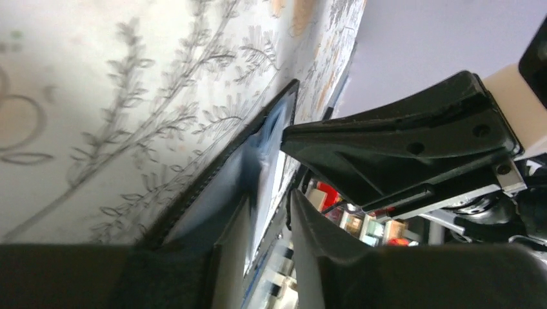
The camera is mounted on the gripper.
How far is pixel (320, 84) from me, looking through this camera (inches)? Roughly 12 in from the viewpoint.
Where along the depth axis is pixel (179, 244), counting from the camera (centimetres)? Maybe 8 cm.
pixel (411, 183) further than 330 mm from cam nope
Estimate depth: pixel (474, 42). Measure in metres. 0.52 m from the camera.
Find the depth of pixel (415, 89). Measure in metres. About 0.63 m from the camera.
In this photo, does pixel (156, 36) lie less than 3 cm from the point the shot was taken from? nope
